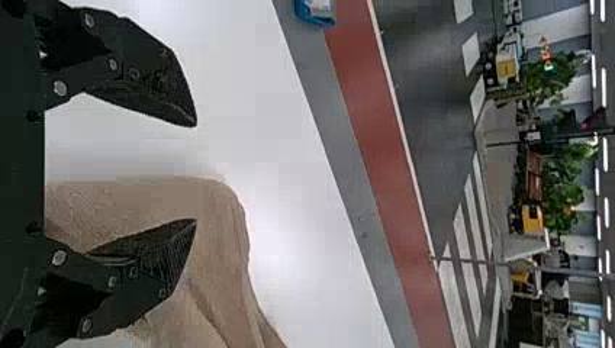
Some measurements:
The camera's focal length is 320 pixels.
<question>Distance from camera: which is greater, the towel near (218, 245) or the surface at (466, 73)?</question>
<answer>surface at (466, 73)</answer>
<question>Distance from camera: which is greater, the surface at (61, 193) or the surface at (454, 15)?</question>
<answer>surface at (454, 15)</answer>
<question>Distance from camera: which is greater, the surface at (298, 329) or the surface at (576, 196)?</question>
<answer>surface at (576, 196)</answer>
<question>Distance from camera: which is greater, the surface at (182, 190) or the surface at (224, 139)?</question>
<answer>surface at (224, 139)</answer>
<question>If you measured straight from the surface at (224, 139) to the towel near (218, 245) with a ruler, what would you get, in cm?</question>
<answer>12.3</answer>
